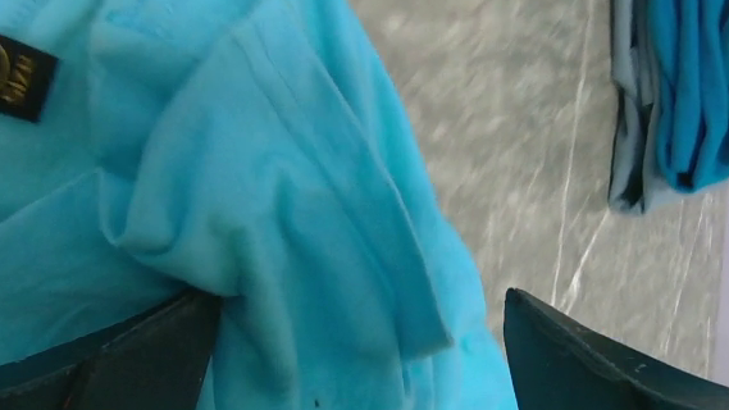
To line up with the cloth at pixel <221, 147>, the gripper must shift left.
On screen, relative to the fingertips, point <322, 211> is higher.
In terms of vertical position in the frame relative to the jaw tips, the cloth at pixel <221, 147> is further up.
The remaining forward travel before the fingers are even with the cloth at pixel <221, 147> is 1.9 cm.
